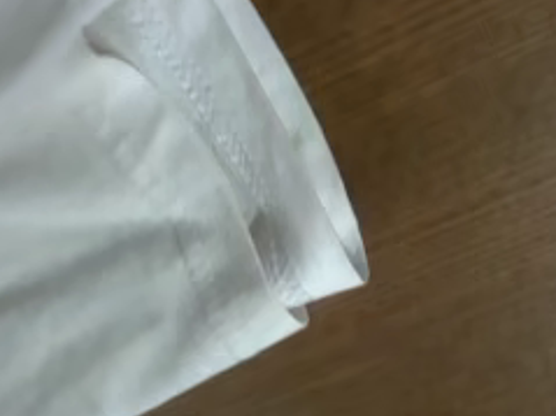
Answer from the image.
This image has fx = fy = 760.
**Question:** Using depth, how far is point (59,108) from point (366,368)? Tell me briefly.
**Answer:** Estimated: 10.6 centimetres.

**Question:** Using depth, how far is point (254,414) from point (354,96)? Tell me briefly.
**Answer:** Estimated: 9.8 centimetres.

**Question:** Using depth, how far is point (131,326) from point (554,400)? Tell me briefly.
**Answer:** Estimated: 12.3 centimetres.

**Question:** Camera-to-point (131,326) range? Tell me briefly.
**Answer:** Roughly 21.6 centimetres from the viewpoint.

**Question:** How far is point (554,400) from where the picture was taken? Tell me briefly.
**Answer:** 21.0 centimetres, roughly.

